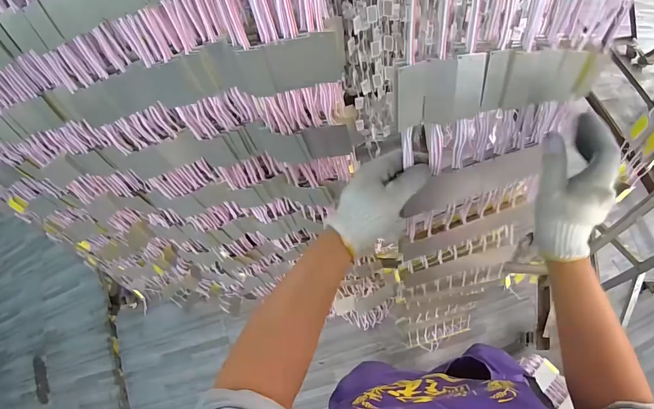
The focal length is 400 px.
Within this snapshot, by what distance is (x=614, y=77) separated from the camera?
1.659 m

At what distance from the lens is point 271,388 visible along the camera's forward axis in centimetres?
34.7

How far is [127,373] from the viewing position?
1410 mm

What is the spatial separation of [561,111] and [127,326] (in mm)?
1667

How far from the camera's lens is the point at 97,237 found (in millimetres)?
976

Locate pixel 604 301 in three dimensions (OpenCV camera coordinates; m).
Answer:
(0.277, 0.094, 0.318)

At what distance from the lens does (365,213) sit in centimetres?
42.0

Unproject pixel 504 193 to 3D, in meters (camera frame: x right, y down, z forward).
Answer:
(0.272, -0.022, 0.568)

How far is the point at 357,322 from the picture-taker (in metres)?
1.396

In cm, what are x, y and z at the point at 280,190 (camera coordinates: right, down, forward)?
(-8.5, -2.5, 71.0)

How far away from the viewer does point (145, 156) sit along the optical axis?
0.609 meters

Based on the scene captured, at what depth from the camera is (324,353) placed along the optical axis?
56.22 inches

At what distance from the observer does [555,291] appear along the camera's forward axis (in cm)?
36.0
